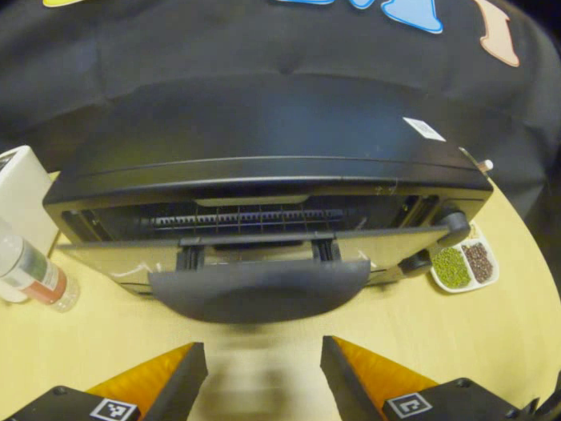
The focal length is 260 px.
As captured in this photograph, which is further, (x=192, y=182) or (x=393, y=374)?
(x=192, y=182)

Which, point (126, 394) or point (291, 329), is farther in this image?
point (291, 329)

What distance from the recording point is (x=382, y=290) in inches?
10.13

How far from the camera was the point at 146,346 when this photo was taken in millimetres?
190

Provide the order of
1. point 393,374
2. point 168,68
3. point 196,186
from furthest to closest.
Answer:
1. point 168,68
2. point 196,186
3. point 393,374

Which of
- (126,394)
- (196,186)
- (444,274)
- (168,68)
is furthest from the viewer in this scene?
(168,68)

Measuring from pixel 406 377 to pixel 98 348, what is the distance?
28.0cm

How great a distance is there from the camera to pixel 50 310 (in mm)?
201

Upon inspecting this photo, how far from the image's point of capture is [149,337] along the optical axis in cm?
19.9

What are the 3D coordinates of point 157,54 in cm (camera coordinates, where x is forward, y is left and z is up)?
(32.9, 20.1, 31.9)

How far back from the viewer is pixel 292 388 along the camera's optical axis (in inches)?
7.00

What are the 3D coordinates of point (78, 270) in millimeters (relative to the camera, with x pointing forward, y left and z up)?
(248, 261, -82)

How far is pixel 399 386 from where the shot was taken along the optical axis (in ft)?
0.246

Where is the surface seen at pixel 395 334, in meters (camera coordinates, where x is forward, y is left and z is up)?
(0.219, -0.125, -0.142)

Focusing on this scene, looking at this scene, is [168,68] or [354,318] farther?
[168,68]

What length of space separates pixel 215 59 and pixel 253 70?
0.072 metres

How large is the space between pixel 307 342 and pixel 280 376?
4.5 cm

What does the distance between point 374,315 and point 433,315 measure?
8.1cm

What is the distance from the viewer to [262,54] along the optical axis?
375 mm

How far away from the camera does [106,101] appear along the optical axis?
374 millimetres

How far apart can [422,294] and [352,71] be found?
45.4cm

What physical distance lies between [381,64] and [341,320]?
1.688 ft

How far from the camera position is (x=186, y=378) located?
9.2 cm
